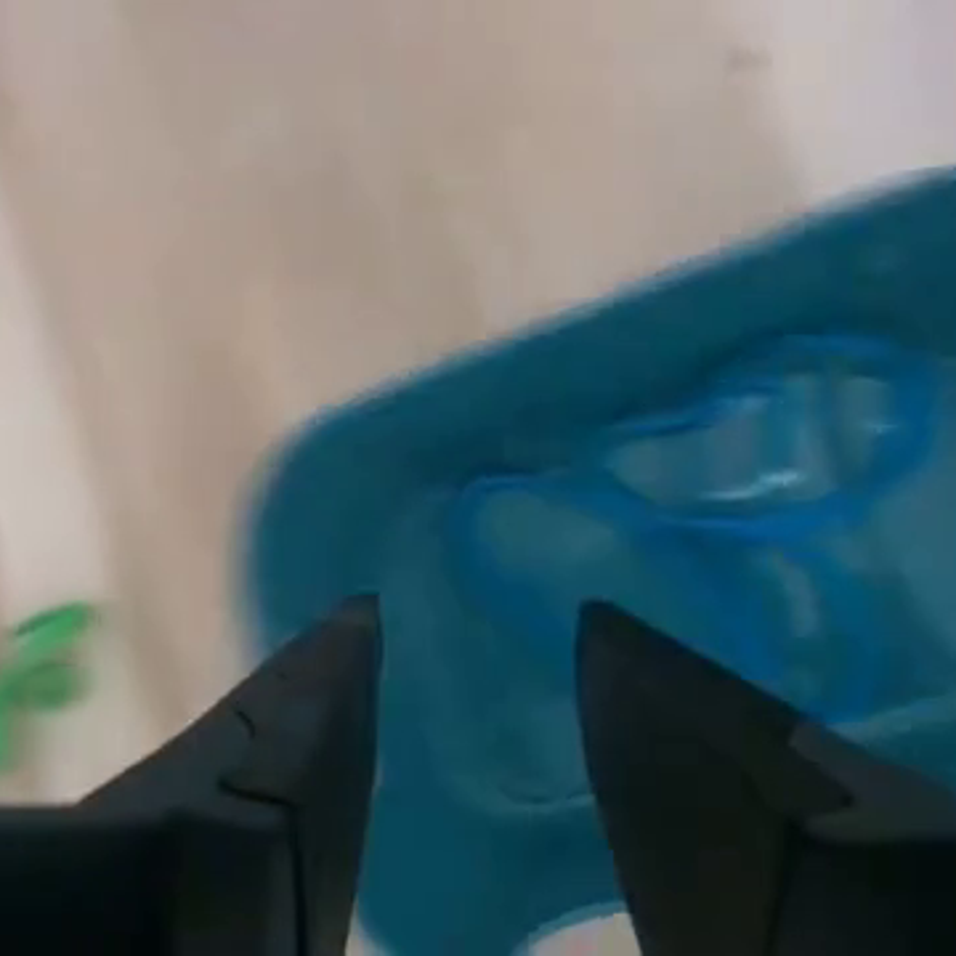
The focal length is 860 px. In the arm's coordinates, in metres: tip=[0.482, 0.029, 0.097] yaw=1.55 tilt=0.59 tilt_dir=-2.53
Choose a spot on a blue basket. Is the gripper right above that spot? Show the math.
Blue basket: at (941, 585)
Going straight down, the gripper lands at: (600, 603)
Offset right in the picture: about 0.069 m
Offset up in the picture: about 0.004 m
Picture right, in the arm's axes = (cos(yaw), sin(yaw)) = (cos(1.55), sin(1.55)) = (0.021, 1.000)
Picture up, in the arm's axes = (-sin(yaw), cos(yaw)) = (-1.000, 0.021)
Move = offset right * picture right + offset up * picture up = 0.069 * (0.021, 1.000) + 0.004 * (-1.000, 0.021) = (-0.003, 0.069) m
Goal = tip + move = (0.482, 0.029) + (-0.003, 0.069) = (0.479, 0.098) m
Length of the move = sqrt((-0.003)^2 + 0.069^2) = 0.069 m
Lined up (within 0.02 m)? 0.069 >= 0.02, so no
